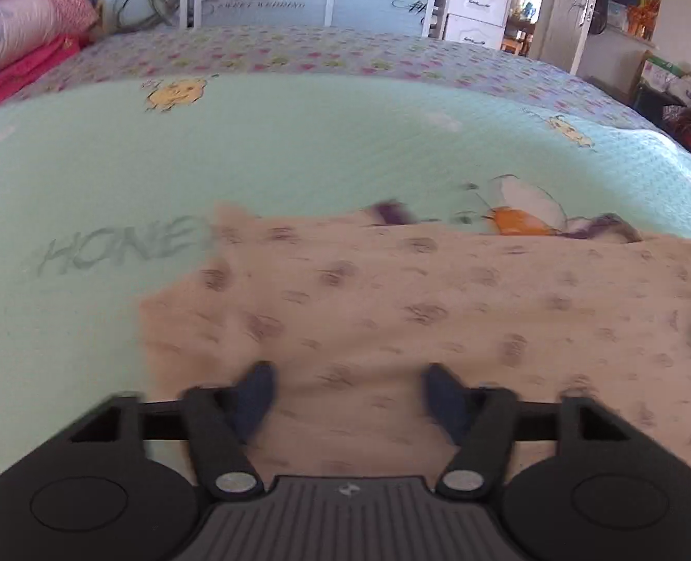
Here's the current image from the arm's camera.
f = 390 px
1. Please report the distance between the lens and pixel (85, 233). Answer in millimeters.
205 millimetres
2. Find the distance between pixel (327, 418) and the camera. Answer in millimeters.
133 millimetres
3. Compute the norm of the vector from pixel (265, 349) to pixel (594, 377). Answer in millimeters.
161 millimetres
4. What depth does the camera see pixel (106, 98) at in millimeters?
394 millimetres
5. How much distance separates the camera from pixel (594, 377) in millimeters?
162 millimetres
6. Please give distance of pixel (85, 233) from pixel (106, 98). Answer in millimeters.
318 millimetres
